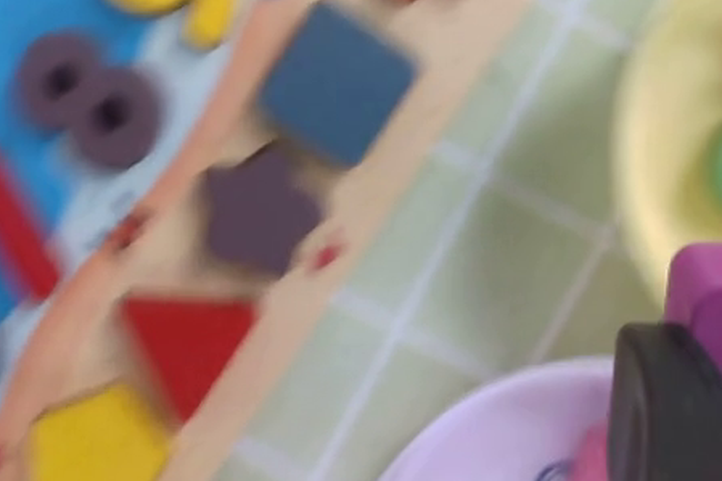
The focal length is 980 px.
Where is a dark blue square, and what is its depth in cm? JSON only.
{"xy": [335, 81], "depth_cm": 25.4}
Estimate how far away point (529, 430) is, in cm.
26.9
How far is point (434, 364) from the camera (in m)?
0.269
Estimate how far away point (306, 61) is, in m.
0.253
